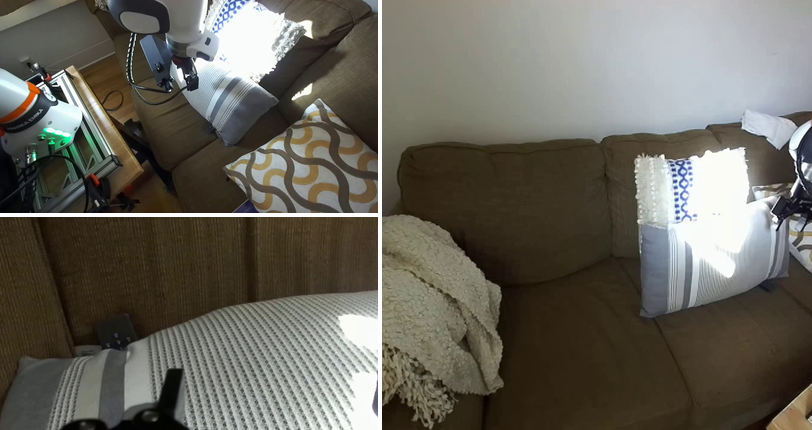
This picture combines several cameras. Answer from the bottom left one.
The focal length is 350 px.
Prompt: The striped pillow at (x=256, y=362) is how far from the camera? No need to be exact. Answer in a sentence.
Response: The picture puts the striped pillow at (x=256, y=362) at a depth of 30 cm.

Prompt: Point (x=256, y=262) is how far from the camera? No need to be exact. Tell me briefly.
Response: The picture puts point (x=256, y=262) at a depth of 44 cm.

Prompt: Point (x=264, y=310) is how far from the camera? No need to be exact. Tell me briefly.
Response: The picture puts point (x=264, y=310) at a depth of 38 cm.

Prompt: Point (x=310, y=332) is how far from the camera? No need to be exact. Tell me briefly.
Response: The picture puts point (x=310, y=332) at a depth of 32 cm.

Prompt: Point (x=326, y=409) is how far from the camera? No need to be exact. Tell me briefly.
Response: The picture puts point (x=326, y=409) at a depth of 24 cm.

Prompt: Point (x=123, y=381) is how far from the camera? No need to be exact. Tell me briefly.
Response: The picture puts point (x=123, y=381) at a depth of 33 cm.

